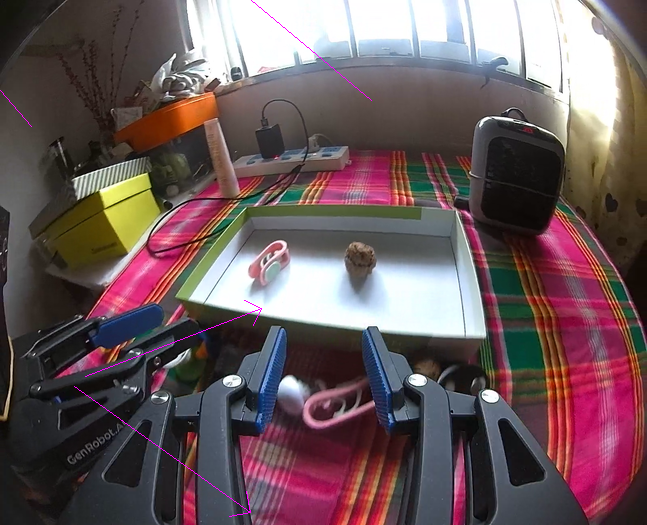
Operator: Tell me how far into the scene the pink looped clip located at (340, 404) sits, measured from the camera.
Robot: Approx. 137 mm
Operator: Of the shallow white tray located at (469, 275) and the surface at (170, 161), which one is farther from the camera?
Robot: The surface at (170, 161)
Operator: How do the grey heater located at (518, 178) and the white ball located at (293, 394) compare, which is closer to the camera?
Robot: The white ball
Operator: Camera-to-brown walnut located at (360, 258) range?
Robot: Approx. 209 mm
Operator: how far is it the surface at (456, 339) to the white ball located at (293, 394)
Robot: Approx. 103 mm
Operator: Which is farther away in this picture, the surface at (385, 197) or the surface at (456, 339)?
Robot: The surface at (385, 197)
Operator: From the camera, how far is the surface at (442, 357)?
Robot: Approx. 139 mm
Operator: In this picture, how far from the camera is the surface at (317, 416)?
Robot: Approx. 133 mm
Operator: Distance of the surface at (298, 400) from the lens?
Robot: Approx. 134 mm
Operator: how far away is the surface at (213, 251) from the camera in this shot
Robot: Approx. 238 mm
